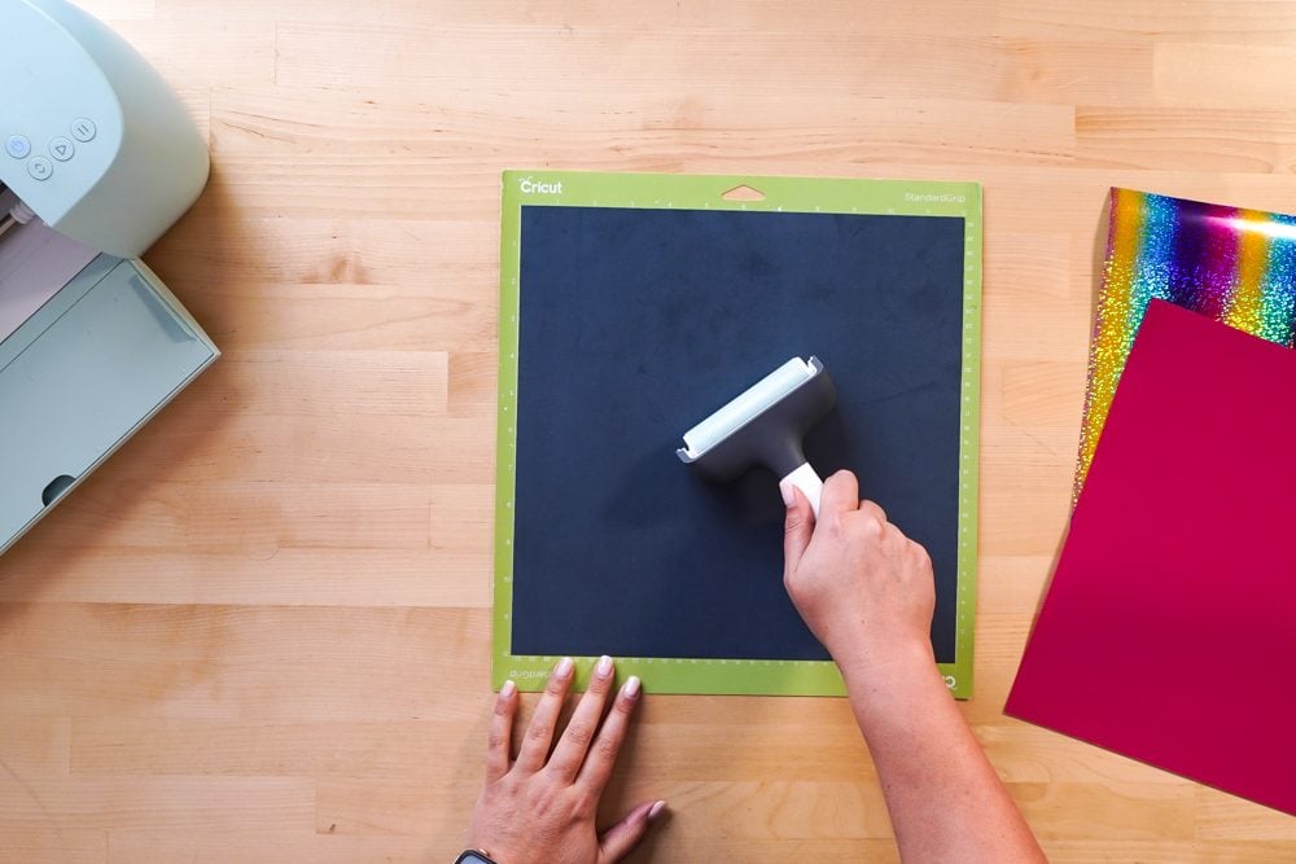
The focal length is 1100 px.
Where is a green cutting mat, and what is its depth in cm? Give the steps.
Pixel: (713, 198)
Edges: (694, 692), (756, 179)
Apparent size = sqrt((756 - 694)**2 + (692 - 179)**2) = 517 px
Real size ~ 36.1 cm
Depth = focal length * real size / apparent size = 1100 * 36.1 / 517 = 76.8 cm
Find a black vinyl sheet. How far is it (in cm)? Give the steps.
Pixel: (674, 369)
Edges: (511, 649), (950, 218)
Apparent size = sqrt((950 - 511)**2 + (649 - 218)**2) = 615 px
Real size ~ 42.9 cm
Depth = focal length * real size / apparent size = 1100 * 42.9 / 615 = 76.7 cm
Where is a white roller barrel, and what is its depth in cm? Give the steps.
Pixel: (748, 408)
Edges: (687, 451), (810, 365)
Apparent size = sqrt((810 - 687)**2 + (451 - 365)**2) = 150 px
Real size ~ 9.8 cm
Depth = focal length * real size / apparent size = 1100 * 9.8 / 150 = 71.9 cm
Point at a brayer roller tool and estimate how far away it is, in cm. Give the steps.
Pixel: (766, 428)
Edges: (697, 470), (835, 387)
Apparent size = sqrt((835 - 697)**2 + (470 - 387)**2) = 161 px
Real size ~ 10.5 cm
Depth = focal length * real size / apparent size = 1100 * 10.5 / 161 = 71.7 cm
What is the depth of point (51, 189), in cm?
65.7
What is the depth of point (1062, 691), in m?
0.767
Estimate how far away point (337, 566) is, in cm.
76.6
